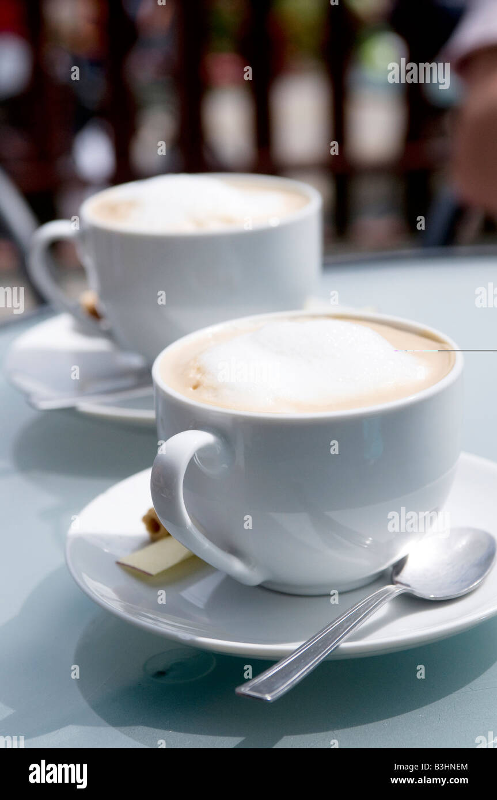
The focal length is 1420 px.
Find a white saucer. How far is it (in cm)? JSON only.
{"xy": [80, 350], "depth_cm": 69.3}
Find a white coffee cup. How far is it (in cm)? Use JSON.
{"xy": [305, 479], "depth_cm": 42.6}
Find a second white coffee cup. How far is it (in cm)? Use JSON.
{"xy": [186, 270], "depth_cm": 61.1}
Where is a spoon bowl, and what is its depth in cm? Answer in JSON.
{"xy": [447, 564], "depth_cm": 45.3}
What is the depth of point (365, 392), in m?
0.437
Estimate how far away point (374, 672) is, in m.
0.433
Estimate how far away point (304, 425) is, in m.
0.419
